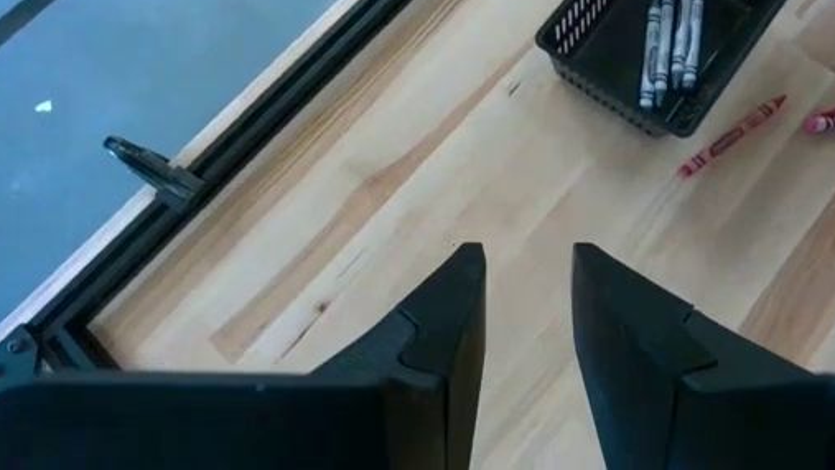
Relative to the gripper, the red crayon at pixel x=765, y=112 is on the right.
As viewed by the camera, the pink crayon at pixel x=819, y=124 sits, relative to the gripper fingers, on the right.
